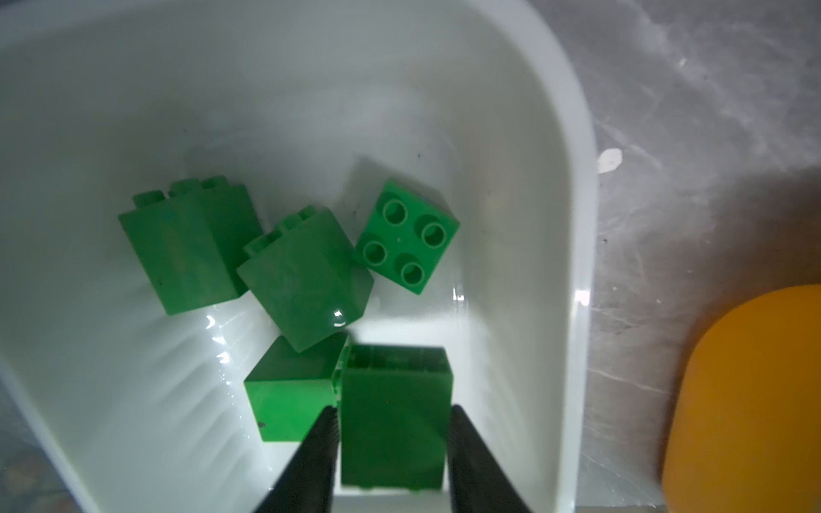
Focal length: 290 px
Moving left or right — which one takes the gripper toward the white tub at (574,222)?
Right.
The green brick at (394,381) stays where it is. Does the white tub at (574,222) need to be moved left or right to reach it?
Left.
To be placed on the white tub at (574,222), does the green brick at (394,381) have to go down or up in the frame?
Up.
